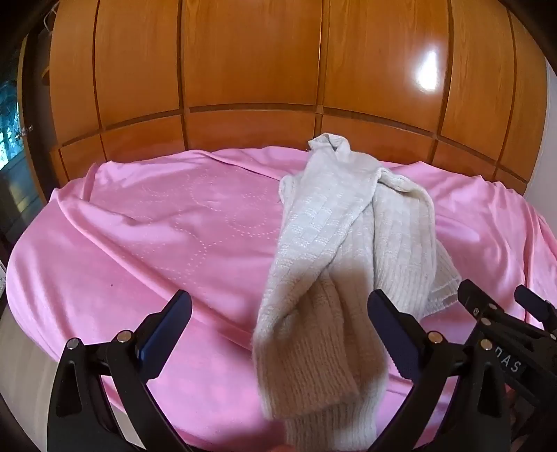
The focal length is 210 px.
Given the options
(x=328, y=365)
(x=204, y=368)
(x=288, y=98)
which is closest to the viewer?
(x=328, y=365)

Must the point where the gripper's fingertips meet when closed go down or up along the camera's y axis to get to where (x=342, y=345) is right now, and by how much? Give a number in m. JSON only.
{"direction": "down", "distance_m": 0.054}

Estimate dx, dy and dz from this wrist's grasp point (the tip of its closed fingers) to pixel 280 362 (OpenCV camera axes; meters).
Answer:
(0.004, 0.066, 0.010)

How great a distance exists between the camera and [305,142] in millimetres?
538

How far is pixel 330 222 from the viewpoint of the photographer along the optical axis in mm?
257

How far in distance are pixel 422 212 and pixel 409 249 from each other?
94 mm

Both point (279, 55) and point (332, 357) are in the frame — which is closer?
point (332, 357)

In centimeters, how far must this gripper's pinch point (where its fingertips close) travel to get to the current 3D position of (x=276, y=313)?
4.8

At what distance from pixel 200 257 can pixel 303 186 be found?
18.7 cm

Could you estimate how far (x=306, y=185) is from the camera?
0.33 m

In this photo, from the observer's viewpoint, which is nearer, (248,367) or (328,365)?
(328,365)

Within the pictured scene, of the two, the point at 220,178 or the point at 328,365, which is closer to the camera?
the point at 328,365

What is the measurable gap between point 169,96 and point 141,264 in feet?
1.61

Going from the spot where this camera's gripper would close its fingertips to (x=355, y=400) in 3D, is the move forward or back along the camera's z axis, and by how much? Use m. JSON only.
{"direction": "back", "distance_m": 0.023}

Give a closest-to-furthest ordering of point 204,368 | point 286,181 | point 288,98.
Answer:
point 204,368
point 286,181
point 288,98

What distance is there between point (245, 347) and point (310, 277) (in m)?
0.09

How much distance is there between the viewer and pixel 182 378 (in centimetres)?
14.6

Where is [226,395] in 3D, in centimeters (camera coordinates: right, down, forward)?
(-4.2, 14.2, 14.0)

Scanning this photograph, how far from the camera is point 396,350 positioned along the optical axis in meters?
0.07

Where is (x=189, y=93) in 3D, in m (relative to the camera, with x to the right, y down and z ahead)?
(-0.232, -0.372, 0.459)

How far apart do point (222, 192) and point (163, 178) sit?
16.3 centimetres

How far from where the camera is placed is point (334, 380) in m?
0.12

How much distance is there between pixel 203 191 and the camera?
0.37m

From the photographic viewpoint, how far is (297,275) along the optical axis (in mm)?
195

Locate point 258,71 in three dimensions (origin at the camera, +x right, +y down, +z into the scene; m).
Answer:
(-0.044, -0.398, 0.426)

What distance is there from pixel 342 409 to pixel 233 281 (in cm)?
18.1

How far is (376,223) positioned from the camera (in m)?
0.26
